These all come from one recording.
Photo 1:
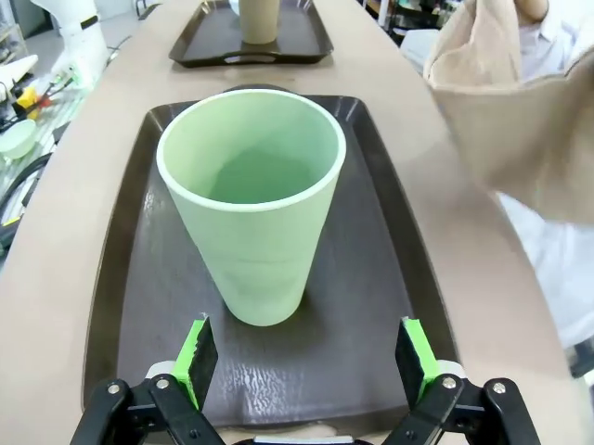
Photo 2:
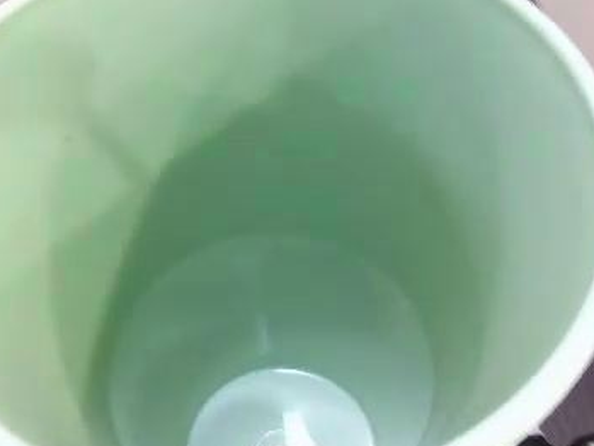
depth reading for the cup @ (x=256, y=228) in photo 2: 158 mm.
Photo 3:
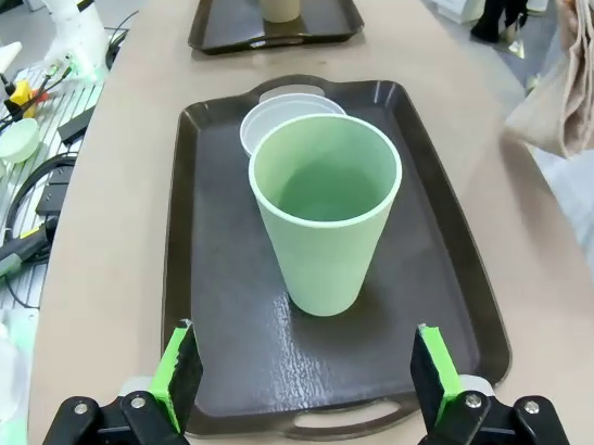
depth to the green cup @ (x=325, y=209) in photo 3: 305 mm.
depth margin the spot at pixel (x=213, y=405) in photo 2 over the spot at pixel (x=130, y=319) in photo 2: 30 mm.
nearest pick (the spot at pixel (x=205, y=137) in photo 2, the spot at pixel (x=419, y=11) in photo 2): The spot at pixel (x=419, y=11) in photo 2.
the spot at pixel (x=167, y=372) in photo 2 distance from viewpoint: 163 mm.
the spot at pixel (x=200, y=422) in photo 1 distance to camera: 76 mm.
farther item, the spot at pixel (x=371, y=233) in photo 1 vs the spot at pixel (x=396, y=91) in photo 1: The spot at pixel (x=396, y=91) in photo 1.
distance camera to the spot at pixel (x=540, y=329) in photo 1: 265 mm.
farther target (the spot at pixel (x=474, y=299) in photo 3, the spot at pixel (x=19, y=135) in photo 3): The spot at pixel (x=19, y=135) in photo 3.
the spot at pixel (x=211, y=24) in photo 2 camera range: 119 mm.
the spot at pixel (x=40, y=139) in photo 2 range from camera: 107 mm.
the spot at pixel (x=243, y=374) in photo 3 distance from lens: 310 mm.
